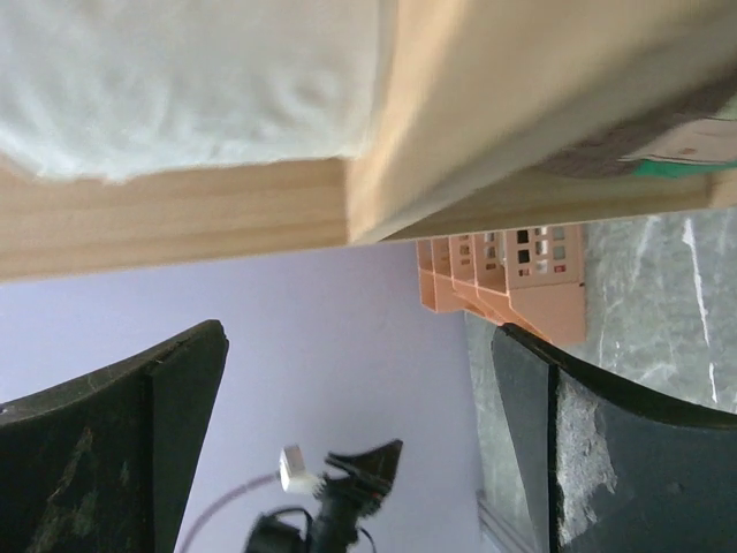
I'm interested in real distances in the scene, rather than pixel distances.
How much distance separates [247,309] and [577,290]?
21.31 inches

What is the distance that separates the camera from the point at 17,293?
71.7 cm

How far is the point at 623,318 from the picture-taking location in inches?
16.97

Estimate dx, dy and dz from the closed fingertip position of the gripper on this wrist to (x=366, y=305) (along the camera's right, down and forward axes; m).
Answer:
(-0.016, 0.043, 0.682)

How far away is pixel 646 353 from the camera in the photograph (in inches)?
16.03

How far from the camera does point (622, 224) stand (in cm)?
42.0

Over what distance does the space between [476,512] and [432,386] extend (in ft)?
0.828

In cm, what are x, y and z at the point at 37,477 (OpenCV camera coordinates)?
(-5.1, 3.1, 6.8)

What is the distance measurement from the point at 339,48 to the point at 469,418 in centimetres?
83.0

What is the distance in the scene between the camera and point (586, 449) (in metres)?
0.082

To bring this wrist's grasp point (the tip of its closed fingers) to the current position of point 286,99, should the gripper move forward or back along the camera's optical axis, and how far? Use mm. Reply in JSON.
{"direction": "back", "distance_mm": 28}

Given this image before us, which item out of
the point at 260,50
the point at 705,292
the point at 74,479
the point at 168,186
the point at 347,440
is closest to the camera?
the point at 74,479

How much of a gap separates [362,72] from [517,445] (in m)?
0.109

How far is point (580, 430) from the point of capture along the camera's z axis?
0.276 ft

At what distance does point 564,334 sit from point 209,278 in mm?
578

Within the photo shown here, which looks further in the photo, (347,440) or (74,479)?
(347,440)

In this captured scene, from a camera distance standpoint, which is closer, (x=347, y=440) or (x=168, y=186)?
(x=168, y=186)

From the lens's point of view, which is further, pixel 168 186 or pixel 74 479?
pixel 168 186

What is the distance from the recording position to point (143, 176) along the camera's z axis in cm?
20.5

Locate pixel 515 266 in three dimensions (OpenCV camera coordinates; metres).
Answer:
(0.143, -0.007, 0.469)

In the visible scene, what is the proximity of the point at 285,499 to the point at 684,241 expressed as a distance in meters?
0.724

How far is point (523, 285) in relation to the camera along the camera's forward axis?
471mm

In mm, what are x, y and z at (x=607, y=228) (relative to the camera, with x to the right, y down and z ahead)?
(225, -44, 440)

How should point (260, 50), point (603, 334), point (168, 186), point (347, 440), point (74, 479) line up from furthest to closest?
point (347, 440) → point (603, 334) → point (168, 186) → point (260, 50) → point (74, 479)

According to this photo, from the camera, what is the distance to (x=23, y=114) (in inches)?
4.29

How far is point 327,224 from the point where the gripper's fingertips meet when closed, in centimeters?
8.4

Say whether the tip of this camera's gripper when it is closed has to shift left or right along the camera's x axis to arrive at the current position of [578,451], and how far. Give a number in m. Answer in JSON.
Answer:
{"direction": "right", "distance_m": 0.041}
